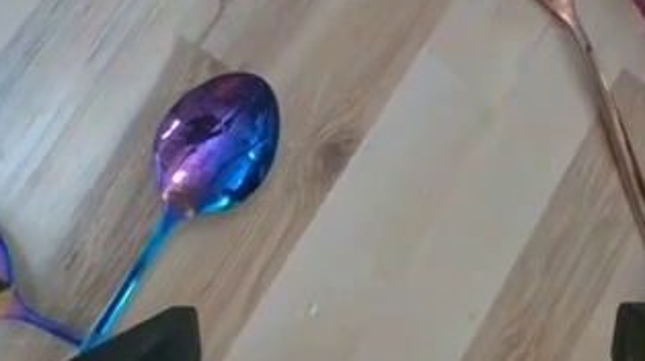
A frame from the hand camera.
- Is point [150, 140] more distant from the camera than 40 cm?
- No
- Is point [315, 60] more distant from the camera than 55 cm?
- No
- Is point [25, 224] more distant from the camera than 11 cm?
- Yes
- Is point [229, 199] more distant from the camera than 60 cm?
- No
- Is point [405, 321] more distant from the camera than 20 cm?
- Yes
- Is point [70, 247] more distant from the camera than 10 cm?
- Yes
